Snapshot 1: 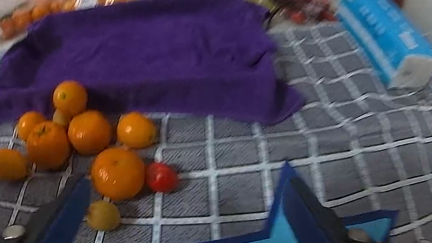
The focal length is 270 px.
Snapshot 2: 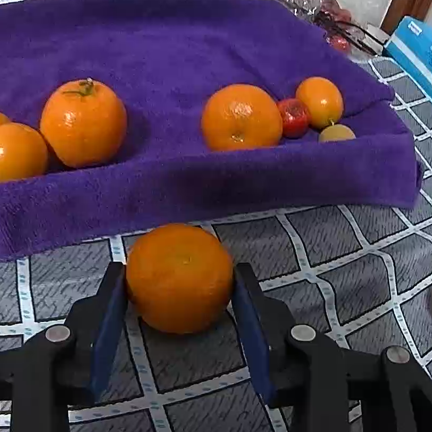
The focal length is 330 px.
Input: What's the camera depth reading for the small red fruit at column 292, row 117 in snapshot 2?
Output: 18.7 centimetres
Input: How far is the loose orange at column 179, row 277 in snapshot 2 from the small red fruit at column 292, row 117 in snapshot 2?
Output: 13.0 centimetres
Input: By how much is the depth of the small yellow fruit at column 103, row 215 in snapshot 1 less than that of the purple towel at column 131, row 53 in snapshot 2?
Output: 6.8 centimetres
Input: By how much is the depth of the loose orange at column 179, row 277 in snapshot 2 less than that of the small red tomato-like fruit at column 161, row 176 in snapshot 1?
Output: 9.0 centimetres
